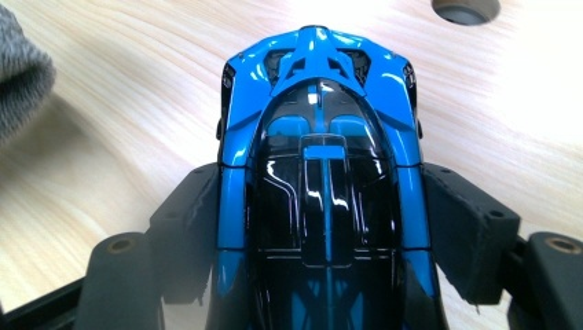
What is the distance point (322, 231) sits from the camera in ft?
0.247

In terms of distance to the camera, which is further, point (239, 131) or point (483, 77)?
point (483, 77)

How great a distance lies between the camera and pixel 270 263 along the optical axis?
7.6 cm

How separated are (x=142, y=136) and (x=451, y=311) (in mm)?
203

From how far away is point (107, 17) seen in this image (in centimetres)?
26.5

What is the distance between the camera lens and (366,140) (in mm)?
82

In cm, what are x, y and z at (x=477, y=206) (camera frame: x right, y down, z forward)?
(4.1, 0.9, 6.5)

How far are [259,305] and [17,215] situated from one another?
189mm

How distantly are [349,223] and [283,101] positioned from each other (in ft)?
0.131

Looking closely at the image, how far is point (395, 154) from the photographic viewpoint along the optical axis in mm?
81

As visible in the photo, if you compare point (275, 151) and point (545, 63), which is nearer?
point (275, 151)

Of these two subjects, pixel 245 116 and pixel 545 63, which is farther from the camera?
pixel 545 63

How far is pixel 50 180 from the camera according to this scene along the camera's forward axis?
189 millimetres

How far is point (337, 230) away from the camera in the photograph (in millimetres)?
75

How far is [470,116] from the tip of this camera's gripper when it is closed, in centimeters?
12.9

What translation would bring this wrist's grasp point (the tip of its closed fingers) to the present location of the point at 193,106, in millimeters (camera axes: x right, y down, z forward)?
(-77, -47, 95)

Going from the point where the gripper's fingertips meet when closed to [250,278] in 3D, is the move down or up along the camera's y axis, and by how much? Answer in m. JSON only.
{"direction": "down", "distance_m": 0.022}

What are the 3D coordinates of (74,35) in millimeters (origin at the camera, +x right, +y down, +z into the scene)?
(-187, -112, 257)

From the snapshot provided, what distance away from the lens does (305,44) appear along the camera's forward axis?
0.096 metres

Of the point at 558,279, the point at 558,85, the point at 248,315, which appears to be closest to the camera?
the point at 558,279

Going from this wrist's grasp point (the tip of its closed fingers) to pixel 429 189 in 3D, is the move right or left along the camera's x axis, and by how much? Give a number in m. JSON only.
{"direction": "right", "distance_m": 0.028}

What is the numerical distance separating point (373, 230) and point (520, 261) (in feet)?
0.100

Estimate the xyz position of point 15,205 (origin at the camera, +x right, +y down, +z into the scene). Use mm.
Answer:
(-170, 25, 183)

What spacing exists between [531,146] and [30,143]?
320 mm

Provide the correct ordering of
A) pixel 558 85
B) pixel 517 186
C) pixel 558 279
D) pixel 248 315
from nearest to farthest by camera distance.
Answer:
pixel 558 279, pixel 248 315, pixel 517 186, pixel 558 85

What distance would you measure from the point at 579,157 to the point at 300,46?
0.572 feet

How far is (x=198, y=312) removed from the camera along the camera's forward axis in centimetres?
14.1
